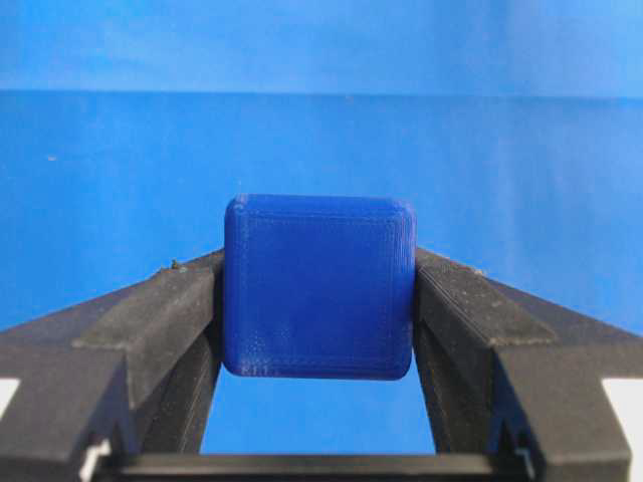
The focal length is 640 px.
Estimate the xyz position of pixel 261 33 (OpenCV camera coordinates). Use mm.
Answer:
(-26, -111, 348)

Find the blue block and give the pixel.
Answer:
[318, 286]

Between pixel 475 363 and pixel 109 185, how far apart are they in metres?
0.276

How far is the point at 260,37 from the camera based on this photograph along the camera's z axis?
13.68 inches

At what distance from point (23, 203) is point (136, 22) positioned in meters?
0.114

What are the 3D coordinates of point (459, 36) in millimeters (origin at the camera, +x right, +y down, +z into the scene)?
(82, -110, 350)

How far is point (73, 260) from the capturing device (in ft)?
1.102

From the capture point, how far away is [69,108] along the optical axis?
0.342 meters

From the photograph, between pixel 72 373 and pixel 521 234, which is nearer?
pixel 72 373

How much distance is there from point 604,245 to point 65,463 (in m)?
0.324

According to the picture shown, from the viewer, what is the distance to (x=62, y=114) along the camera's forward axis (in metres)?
0.342

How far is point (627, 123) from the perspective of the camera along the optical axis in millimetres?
350

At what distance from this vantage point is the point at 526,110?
349mm

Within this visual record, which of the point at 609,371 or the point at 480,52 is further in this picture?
the point at 480,52

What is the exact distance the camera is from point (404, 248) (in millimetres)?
138

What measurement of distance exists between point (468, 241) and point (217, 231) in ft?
0.440

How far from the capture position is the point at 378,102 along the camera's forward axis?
0.347 m
